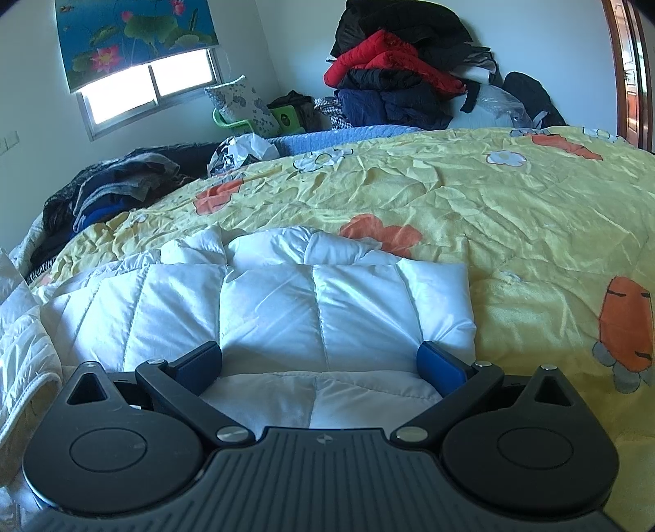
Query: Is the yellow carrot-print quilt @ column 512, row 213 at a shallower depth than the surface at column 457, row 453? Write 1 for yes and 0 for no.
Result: 0
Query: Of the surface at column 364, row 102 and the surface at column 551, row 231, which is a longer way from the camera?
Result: For the surface at column 364, row 102 versus the surface at column 551, row 231, the deeper object is the surface at column 364, row 102.
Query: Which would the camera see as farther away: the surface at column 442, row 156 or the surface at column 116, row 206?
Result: Given the surface at column 442, row 156 and the surface at column 116, row 206, the farther one from the lens is the surface at column 116, row 206.
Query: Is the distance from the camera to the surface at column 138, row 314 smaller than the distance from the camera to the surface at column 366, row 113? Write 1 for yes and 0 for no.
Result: 1
